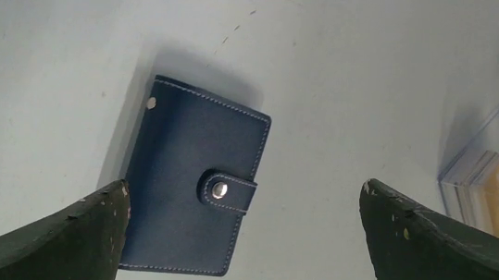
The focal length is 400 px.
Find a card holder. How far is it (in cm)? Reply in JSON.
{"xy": [202, 132], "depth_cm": 22.4}
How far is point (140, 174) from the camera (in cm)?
21.0
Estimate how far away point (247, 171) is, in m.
0.245
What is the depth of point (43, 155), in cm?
19.4
